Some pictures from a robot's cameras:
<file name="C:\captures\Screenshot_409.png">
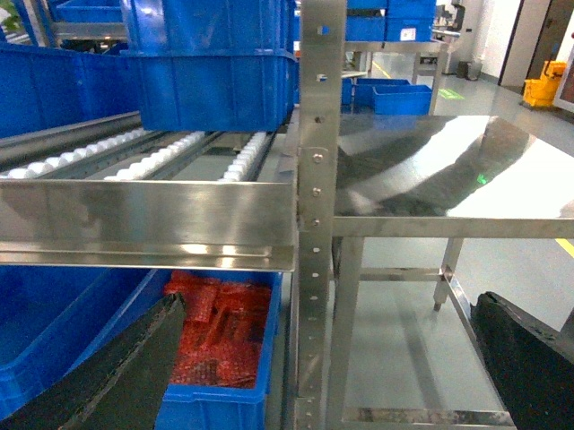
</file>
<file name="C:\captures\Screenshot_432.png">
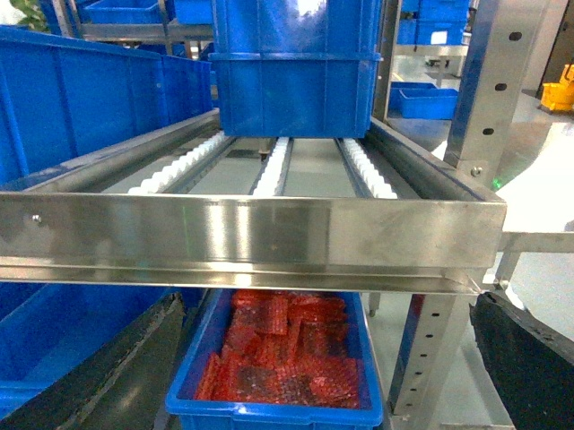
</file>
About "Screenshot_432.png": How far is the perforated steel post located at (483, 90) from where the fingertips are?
~391 mm
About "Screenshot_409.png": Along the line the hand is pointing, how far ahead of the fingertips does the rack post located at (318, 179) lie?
~371 mm
